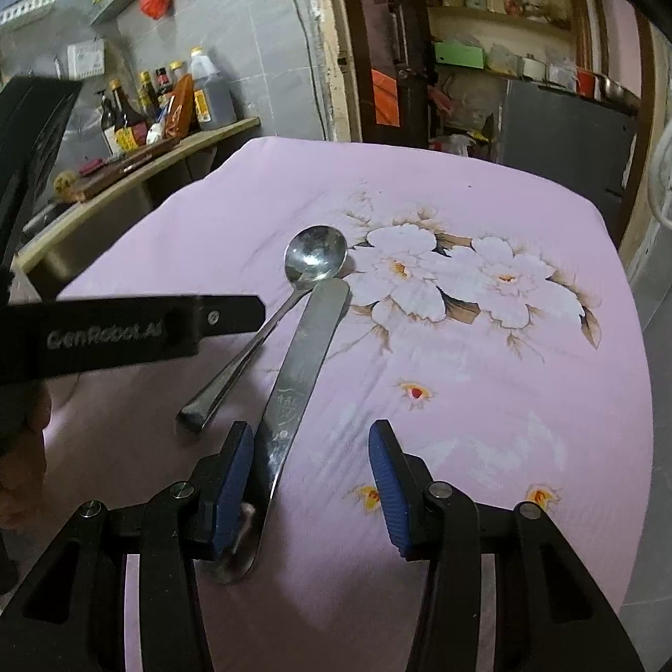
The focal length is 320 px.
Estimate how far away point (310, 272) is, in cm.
19.1
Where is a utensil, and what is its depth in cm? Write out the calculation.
Position in the image: (286, 407)
Opposite edges: (259, 423), (295, 436)
Size in the image = sqrt((295 - 259)^2 + (436 - 423)^2) = 38 px
Actual size ≈ 1.7 cm
Distance from the camera = focal length * actual size / size in the image = 320 * 1.7 / 38 = 14.3 cm
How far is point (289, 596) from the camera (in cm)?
8.7
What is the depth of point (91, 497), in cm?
11.7
